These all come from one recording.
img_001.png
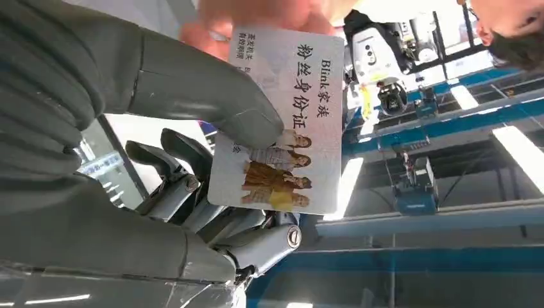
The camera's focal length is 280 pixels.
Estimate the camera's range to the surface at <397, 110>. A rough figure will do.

around 1.8 meters

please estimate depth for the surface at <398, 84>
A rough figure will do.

around 1.7 meters

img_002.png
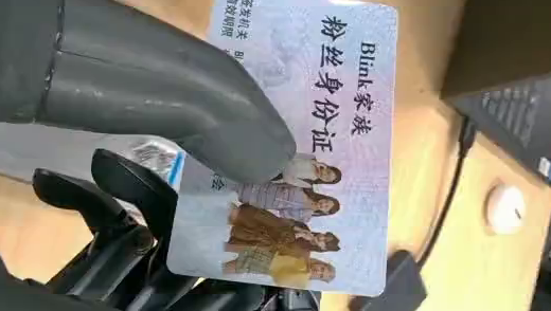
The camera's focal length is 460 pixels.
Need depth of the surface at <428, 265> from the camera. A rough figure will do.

around 0.5 meters

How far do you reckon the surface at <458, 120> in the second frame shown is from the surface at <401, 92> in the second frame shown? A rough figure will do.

around 0.1 meters

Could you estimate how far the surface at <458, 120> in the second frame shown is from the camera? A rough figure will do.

around 0.5 meters

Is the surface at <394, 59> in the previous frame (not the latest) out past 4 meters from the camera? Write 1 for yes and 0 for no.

0

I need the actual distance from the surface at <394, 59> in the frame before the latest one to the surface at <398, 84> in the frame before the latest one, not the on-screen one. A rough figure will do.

around 0.2 meters

